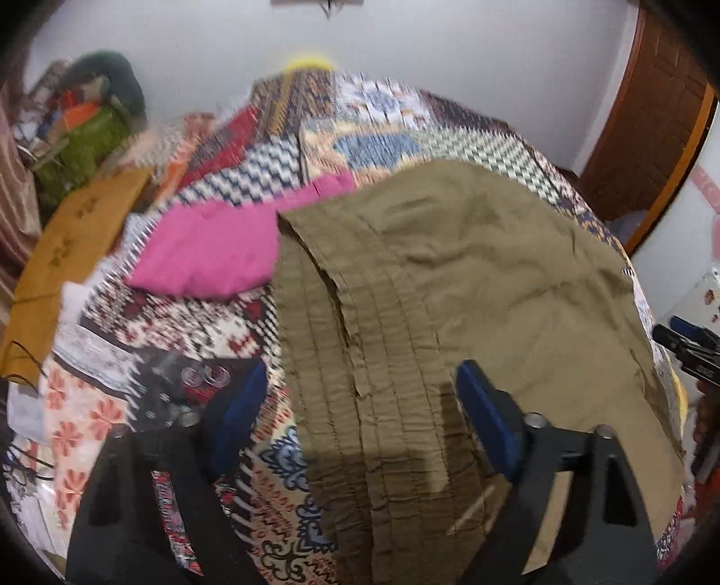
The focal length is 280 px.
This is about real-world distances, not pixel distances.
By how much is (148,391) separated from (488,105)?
6.079 ft

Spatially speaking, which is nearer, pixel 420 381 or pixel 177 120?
pixel 420 381

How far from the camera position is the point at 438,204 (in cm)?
21.8

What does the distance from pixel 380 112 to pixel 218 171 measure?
31.7 centimetres

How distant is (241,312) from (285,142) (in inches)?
11.19

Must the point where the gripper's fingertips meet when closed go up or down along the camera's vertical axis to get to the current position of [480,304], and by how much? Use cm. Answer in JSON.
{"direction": "up", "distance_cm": 2.5}

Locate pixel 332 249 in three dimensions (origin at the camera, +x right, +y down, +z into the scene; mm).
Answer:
(-19, -27, 183)

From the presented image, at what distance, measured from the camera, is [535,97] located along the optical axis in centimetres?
116.6

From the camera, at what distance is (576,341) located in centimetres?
15.0

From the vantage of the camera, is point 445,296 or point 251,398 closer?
point 251,398

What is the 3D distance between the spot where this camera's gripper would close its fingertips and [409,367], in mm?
28

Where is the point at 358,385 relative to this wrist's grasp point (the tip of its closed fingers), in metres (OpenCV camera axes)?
(-0.001, 0.014, 0.004)

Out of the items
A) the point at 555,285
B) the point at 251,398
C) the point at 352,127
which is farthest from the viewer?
the point at 352,127

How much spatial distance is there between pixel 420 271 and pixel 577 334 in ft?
0.43

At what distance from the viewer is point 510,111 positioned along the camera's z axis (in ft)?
4.17

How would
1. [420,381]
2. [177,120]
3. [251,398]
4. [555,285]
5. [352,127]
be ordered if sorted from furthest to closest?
[177,120] → [352,127] → [555,285] → [420,381] → [251,398]

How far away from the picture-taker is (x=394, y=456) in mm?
107

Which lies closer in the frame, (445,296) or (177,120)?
(445,296)

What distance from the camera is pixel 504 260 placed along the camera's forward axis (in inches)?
7.39

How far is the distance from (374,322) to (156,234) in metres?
0.27

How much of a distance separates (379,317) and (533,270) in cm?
13.3

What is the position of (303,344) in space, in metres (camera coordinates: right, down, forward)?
(-0.032, 0.031, 0.151)

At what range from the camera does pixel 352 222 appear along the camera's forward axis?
19.8cm

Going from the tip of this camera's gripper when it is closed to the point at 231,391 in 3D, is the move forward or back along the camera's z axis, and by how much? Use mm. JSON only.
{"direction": "back", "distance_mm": 52}

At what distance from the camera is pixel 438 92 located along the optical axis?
3.856ft

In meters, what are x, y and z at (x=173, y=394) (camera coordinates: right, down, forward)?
(-0.142, 0.079, 0.163)

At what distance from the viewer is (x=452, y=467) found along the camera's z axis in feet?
0.33
